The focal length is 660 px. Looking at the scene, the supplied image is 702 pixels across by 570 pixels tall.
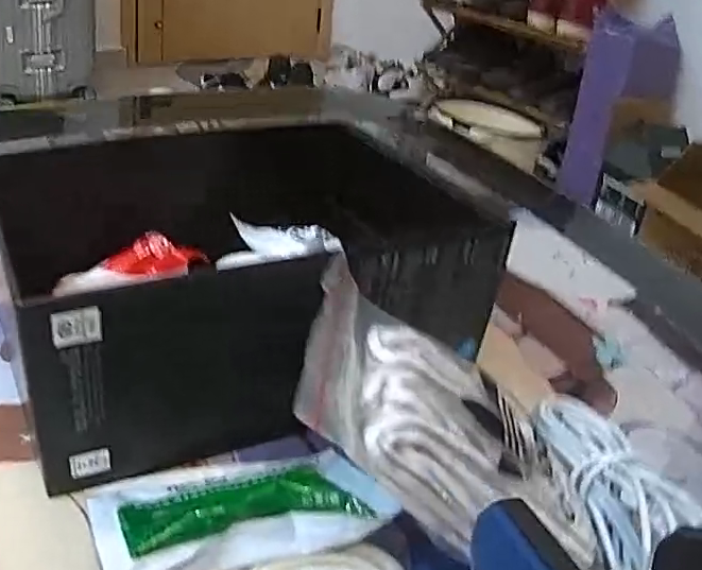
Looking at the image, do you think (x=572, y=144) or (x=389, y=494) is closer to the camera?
(x=389, y=494)

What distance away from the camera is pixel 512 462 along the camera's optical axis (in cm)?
16.6

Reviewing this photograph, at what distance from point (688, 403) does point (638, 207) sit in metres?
1.245

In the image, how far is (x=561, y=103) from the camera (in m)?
1.627

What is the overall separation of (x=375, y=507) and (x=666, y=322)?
0.269 meters

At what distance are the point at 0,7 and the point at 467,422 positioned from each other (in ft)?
6.497

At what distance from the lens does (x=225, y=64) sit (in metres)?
2.556

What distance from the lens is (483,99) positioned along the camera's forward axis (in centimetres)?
176.2

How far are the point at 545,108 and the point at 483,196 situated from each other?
4.268 ft

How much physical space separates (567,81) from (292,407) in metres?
1.695

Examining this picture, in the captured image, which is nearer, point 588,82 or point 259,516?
point 259,516

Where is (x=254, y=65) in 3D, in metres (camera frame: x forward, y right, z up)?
(2.517, -0.362, 0.891)

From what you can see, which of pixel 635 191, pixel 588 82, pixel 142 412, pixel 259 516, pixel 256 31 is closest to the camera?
pixel 259 516

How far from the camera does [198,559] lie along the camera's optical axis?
5.74 inches

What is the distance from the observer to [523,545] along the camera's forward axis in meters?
0.097

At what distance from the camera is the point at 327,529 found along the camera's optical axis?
0.526 ft

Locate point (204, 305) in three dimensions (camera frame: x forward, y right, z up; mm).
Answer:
(177, -40, -6)

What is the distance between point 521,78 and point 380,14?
97.9cm

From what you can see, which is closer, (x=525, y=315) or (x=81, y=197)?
(x=81, y=197)

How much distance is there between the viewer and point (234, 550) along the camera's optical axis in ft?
0.501

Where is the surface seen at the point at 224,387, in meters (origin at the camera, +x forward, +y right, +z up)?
(0.197, -0.039, -0.032)

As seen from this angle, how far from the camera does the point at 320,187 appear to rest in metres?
0.323

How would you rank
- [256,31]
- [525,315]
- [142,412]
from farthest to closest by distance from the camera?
1. [256,31]
2. [525,315]
3. [142,412]
